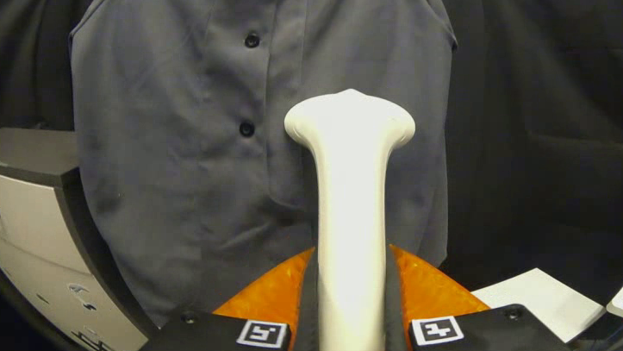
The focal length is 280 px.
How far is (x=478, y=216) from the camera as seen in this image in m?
1.152

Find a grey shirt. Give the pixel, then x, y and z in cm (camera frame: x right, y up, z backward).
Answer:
(259, 105), at (-5.2, 7.7, -26.7)

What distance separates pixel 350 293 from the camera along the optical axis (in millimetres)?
106

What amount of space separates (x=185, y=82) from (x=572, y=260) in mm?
1371

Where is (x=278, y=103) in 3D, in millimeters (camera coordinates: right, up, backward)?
(-34, 82, -274)

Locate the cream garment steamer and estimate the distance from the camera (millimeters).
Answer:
(350, 226), 127 millimeters

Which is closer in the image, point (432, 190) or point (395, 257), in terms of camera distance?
point (395, 257)

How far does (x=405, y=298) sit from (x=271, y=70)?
0.256 m

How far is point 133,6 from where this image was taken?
8.56 inches

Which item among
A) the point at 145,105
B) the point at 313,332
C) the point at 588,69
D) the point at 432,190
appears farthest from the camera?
the point at 588,69

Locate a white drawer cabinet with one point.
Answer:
(27, 218)

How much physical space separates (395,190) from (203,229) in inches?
8.56

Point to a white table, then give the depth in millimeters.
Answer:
(545, 299), 453 millimeters

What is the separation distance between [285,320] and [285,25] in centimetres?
29.2

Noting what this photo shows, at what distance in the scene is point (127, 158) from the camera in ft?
0.824

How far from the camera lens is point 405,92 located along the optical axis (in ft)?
0.938

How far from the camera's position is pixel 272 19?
252 mm

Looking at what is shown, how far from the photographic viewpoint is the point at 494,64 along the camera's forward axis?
3.190 feet

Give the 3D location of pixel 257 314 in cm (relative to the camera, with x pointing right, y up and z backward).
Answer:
(-2.1, -5.8, -9.0)

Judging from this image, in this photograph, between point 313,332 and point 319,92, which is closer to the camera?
point 313,332

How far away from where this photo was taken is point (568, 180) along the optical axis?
74.2 centimetres
